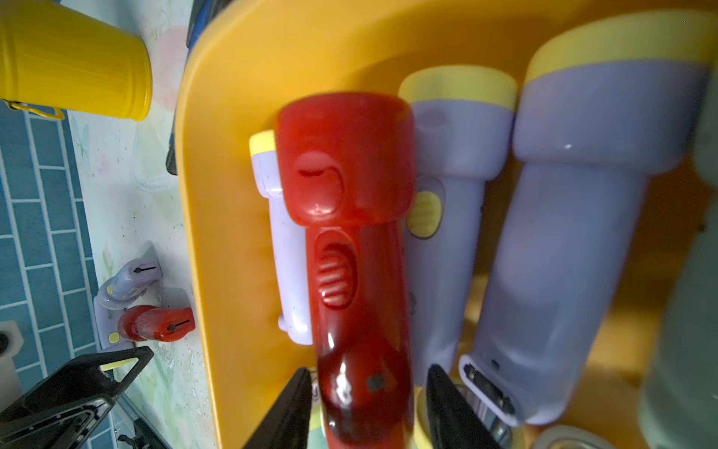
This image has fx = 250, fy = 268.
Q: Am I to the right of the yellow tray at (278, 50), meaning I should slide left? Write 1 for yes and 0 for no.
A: 1
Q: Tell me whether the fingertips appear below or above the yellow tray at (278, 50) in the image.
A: below
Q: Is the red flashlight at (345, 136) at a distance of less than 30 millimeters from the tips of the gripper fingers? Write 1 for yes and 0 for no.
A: 0
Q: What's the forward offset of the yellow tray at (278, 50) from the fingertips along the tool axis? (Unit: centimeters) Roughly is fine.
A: 7 centimeters
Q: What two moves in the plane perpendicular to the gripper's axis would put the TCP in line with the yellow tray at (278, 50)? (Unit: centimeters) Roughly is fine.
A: 4 centimeters left and 10 centimeters up
